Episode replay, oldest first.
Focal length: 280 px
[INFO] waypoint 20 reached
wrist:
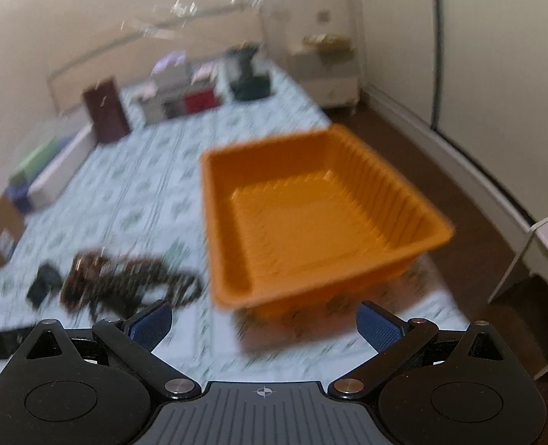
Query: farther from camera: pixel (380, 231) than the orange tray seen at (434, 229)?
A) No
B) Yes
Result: B
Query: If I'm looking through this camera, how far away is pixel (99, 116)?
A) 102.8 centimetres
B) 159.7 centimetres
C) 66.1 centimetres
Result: C
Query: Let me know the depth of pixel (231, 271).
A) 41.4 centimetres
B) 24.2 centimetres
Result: B
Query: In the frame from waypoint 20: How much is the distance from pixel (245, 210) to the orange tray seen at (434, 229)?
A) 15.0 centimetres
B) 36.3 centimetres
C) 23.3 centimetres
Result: C
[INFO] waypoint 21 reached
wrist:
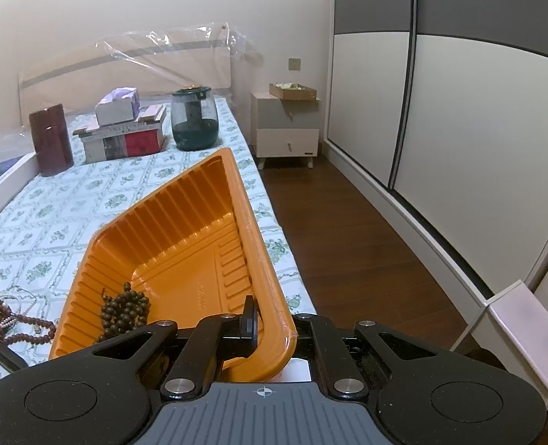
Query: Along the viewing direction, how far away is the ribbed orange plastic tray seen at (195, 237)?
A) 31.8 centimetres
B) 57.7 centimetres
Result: A
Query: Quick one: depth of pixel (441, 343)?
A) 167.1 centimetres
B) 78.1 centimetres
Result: B
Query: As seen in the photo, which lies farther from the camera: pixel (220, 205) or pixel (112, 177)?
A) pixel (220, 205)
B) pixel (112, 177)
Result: B
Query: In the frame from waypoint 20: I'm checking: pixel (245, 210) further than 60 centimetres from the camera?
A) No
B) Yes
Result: A
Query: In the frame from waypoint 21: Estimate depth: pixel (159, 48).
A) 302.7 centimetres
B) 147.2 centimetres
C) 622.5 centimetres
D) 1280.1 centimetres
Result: B
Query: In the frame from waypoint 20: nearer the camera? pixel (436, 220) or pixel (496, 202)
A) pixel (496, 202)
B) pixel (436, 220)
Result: B
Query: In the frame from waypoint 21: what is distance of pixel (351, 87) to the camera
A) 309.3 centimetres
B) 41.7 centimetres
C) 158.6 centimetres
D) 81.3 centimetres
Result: C
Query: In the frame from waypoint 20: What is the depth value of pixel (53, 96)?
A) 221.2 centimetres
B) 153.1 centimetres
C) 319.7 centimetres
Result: B
